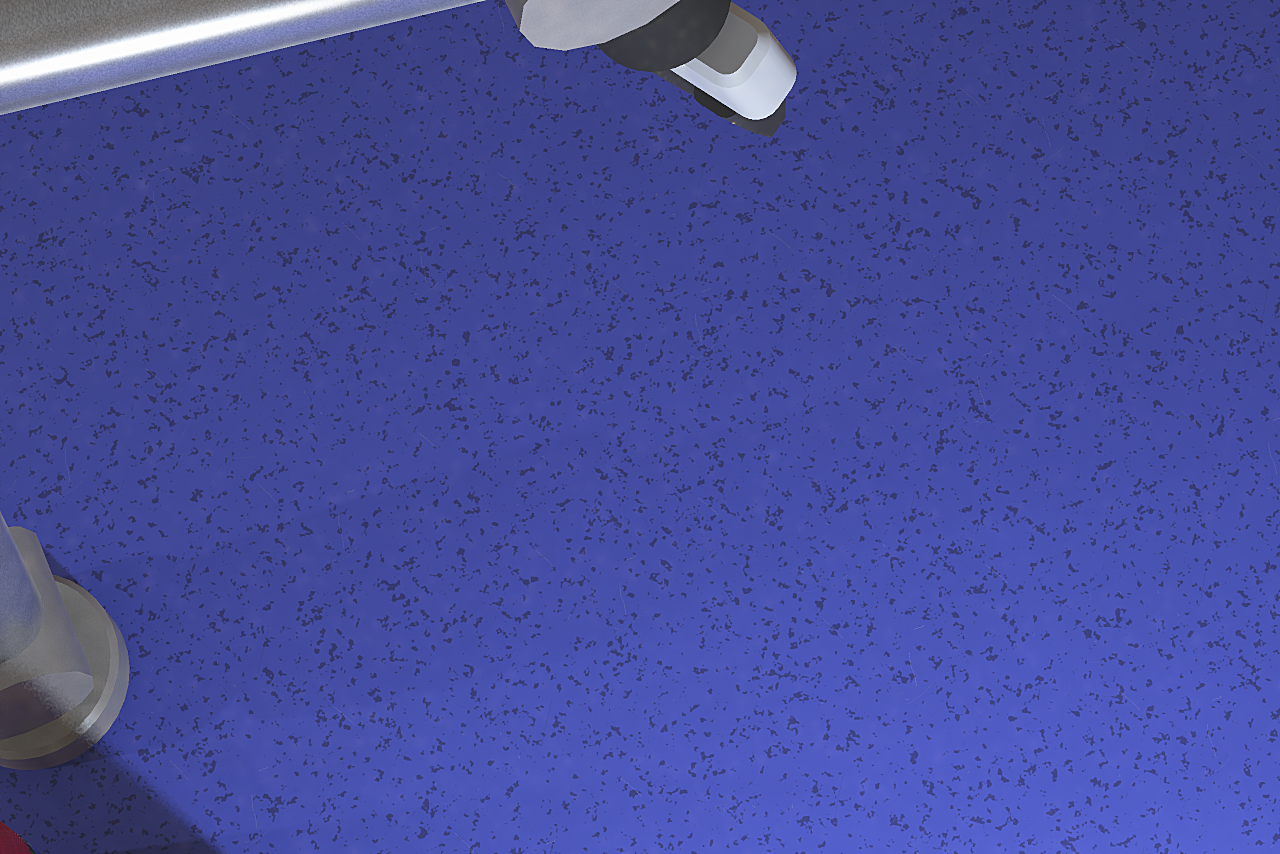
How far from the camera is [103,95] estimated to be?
196.4 centimetres

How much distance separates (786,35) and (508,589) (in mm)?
393

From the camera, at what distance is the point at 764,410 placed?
1863 mm

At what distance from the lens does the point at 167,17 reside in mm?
1184

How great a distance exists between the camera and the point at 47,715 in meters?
1.76

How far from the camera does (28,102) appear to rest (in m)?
1.19

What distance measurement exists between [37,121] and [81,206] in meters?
0.07

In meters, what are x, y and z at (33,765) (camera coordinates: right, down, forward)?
(-0.351, 0.196, 1.810)

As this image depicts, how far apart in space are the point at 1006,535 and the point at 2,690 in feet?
1.91

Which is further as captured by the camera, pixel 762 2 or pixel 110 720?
pixel 762 2

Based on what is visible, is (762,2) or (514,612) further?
(762,2)

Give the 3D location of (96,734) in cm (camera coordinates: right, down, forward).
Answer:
(-31.6, 17.9, 181.3)

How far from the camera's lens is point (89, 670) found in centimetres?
173.9

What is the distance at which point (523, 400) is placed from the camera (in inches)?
73.86

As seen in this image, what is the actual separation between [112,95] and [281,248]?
155mm

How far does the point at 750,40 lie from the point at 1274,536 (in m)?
0.58

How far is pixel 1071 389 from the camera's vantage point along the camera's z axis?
1853mm

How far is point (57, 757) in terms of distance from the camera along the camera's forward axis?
71.11 inches

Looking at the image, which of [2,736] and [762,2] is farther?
[762,2]

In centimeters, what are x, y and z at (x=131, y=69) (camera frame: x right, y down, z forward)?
(-19.4, -13.6, 119.2)

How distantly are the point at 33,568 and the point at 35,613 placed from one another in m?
0.05
